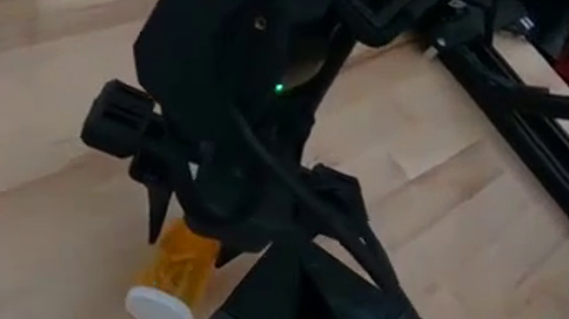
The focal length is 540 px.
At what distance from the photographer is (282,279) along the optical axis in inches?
3.34

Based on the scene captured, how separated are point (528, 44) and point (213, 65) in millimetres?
661

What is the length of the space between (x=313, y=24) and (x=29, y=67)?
28.1 centimetres

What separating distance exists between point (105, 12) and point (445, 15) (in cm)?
39.2

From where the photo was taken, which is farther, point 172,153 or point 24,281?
point 24,281

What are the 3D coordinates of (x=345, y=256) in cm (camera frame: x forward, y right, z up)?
(44.7, 4.9, -8.1)

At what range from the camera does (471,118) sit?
0.625 m

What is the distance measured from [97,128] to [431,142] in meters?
0.381

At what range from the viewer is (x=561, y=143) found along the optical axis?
64.7cm

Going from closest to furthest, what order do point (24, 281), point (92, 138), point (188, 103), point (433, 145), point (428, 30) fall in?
point (188, 103)
point (92, 138)
point (24, 281)
point (433, 145)
point (428, 30)

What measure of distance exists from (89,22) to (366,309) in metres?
0.448

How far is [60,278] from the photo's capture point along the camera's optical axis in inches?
13.61

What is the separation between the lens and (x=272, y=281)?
0.084 m

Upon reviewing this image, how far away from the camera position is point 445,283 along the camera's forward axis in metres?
0.488

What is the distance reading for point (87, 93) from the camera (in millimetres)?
424

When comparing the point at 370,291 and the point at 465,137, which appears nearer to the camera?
the point at 370,291

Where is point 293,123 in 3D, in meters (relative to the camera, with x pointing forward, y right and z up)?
(0.297, 0.004, 0.019)

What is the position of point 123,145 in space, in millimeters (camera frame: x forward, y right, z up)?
(300, -91, 8)

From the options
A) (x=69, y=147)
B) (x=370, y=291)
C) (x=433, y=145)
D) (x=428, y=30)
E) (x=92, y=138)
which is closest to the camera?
(x=370, y=291)

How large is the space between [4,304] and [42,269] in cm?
3.1

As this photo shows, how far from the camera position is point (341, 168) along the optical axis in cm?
50.2

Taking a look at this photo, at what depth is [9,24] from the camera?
16.71 inches

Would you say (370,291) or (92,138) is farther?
(92,138)
